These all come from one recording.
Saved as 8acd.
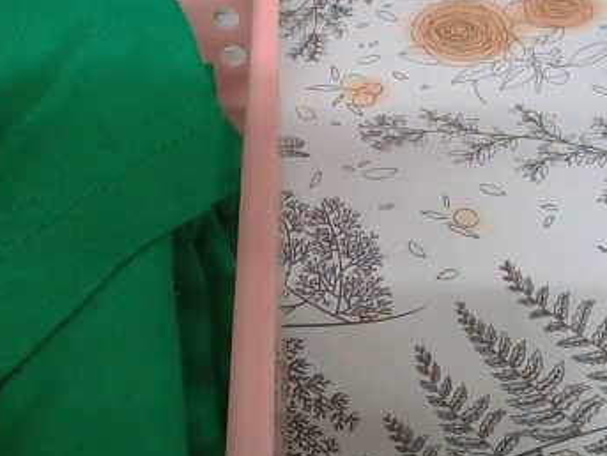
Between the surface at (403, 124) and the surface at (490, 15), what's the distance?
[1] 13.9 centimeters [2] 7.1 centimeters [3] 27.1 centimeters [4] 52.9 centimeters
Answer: 2
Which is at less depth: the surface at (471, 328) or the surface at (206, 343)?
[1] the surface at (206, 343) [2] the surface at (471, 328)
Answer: 1
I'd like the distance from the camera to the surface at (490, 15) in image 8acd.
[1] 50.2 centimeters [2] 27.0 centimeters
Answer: 2
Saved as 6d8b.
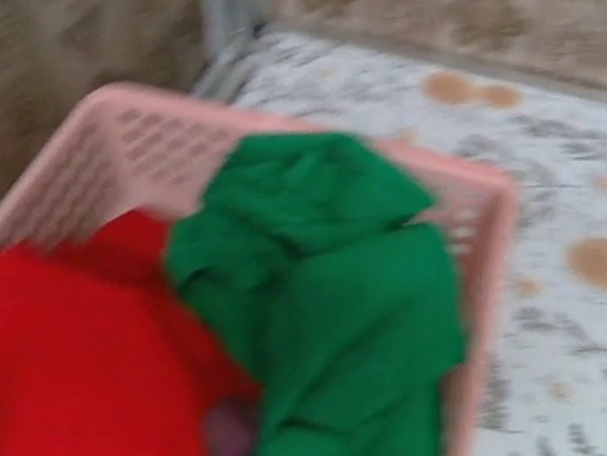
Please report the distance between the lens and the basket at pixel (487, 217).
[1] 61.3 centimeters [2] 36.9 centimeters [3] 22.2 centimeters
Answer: 2
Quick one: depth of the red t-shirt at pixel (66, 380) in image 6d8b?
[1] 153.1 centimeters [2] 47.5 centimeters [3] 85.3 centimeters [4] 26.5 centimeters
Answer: 4
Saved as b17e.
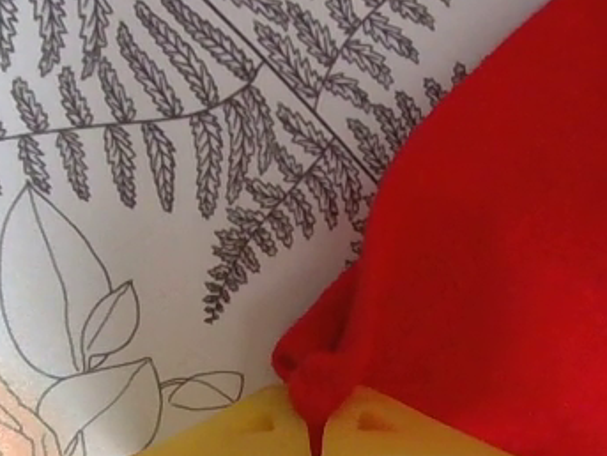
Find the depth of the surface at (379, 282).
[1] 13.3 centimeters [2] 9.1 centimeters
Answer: 2
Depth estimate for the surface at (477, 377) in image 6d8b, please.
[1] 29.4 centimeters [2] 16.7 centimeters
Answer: 1
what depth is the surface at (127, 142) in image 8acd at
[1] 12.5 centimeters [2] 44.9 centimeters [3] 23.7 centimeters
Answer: 1
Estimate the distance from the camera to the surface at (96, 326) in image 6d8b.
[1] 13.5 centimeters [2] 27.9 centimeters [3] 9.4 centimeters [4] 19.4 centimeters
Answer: 2
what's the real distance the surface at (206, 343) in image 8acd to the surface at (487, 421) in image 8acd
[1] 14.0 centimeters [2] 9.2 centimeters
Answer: 2
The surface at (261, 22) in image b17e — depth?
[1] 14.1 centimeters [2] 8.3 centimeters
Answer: 2
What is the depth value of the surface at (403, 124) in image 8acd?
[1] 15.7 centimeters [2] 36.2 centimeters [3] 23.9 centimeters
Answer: 3
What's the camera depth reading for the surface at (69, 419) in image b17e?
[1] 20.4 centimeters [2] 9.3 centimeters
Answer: 2
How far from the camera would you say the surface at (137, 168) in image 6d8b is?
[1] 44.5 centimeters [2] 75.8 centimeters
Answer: 1
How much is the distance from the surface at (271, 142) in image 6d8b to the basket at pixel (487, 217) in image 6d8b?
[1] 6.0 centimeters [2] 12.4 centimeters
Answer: 2
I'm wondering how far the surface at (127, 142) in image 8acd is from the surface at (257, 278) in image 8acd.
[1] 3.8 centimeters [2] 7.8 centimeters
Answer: 1
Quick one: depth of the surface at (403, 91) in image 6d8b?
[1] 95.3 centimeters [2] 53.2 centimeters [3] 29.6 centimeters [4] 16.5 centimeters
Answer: 2
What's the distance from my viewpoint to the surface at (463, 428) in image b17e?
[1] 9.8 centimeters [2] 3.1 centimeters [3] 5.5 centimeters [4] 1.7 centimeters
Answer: 1
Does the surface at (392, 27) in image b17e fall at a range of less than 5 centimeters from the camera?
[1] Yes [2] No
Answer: 2
